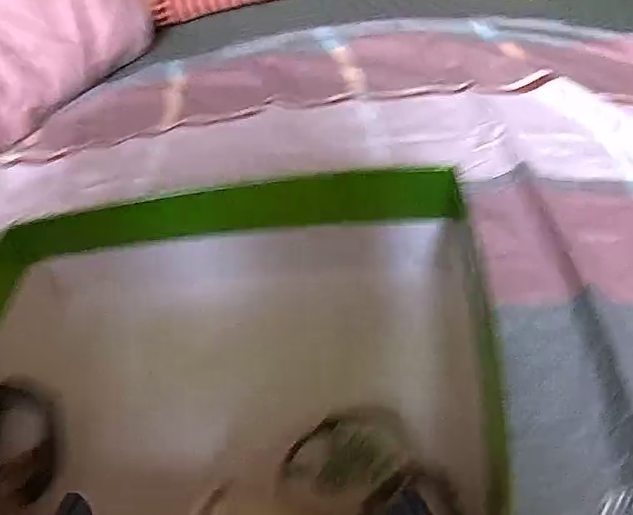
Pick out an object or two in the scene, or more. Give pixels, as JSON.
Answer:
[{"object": "metal bangle", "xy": [350, 458]}]

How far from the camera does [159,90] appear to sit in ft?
1.874

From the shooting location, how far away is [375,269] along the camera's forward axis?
0.289 metres

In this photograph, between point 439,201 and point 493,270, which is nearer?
point 439,201

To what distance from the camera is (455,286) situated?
0.271m

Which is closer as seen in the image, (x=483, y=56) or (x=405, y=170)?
(x=405, y=170)

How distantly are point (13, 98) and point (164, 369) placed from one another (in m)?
0.488

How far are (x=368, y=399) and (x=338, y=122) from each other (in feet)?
0.911

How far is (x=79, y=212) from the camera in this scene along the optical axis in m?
0.275

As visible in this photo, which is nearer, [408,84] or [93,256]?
[93,256]

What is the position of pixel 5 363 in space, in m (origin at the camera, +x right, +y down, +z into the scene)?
(-0.188, 0.058, 0.264)

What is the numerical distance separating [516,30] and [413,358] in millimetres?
477

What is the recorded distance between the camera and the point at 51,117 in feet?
1.958

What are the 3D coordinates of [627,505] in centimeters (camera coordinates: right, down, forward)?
(13.9, 9.5, 17.2)

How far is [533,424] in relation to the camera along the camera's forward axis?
214mm

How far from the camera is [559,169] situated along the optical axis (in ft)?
1.148

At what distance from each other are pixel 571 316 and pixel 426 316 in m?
0.082

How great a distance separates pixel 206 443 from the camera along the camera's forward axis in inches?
9.12
